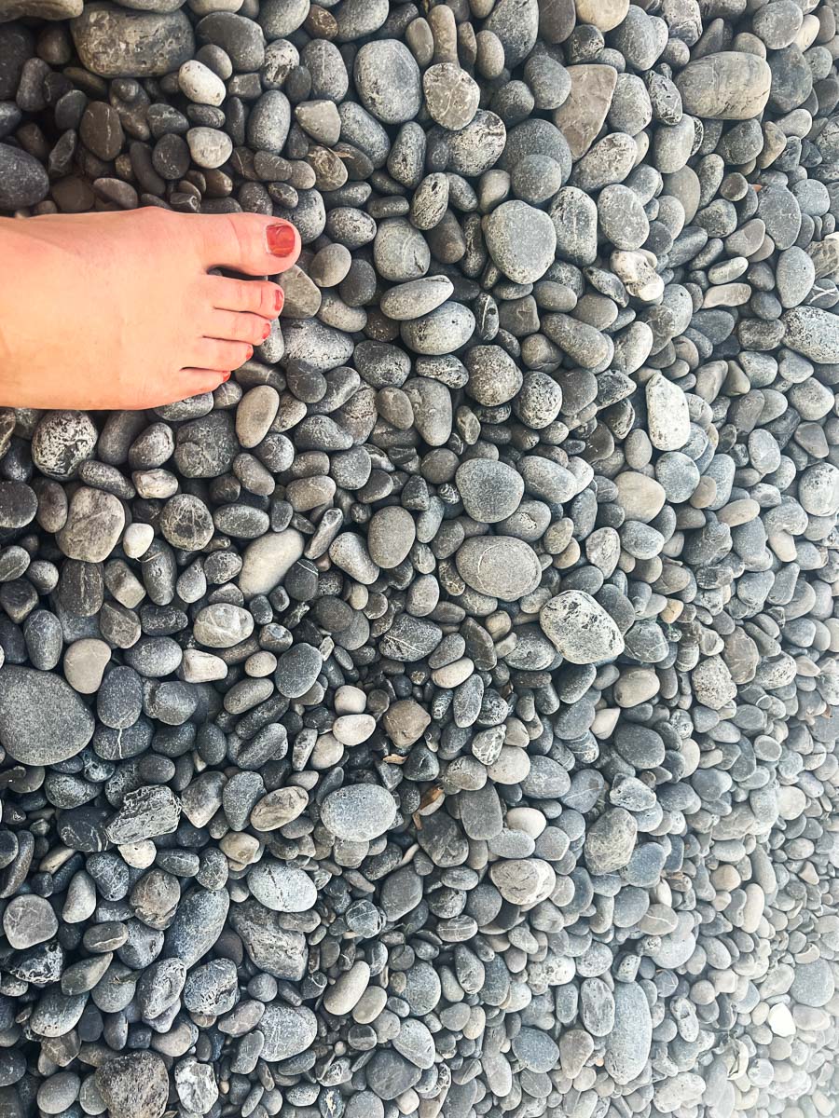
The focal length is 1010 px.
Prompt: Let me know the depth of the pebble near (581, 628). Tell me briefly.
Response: The pebble near (581, 628) appears at a camera distance of 54.4 cm.

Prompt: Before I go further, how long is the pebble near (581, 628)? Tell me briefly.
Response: At its longest, the pebble near (581, 628) measures roughly 4.8 cm.

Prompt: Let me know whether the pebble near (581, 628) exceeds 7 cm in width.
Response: no

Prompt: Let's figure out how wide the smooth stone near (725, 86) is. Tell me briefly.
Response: The smooth stone near (725, 86) is roughly 3.9 cm across.

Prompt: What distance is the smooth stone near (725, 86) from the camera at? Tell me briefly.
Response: The camera is separated from the smooth stone near (725, 86) by 56.0 cm.

